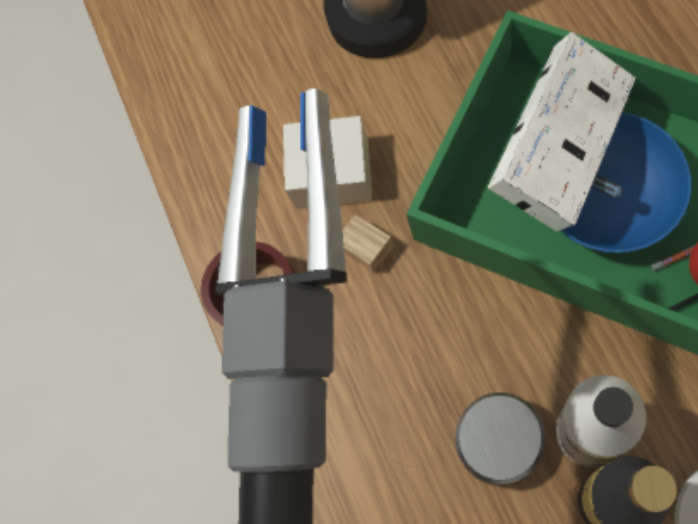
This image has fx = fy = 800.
In this picture, how far from the camera is the box at (x=564, y=133)?
about 75.8 centimeters
Need to know the nearer one: the block at (x=366, y=243) or the bottle at (x=627, y=497).
the bottle
How far off is the block at (x=366, y=243) from the box at (x=564, y=133)?
about 23.2 centimeters
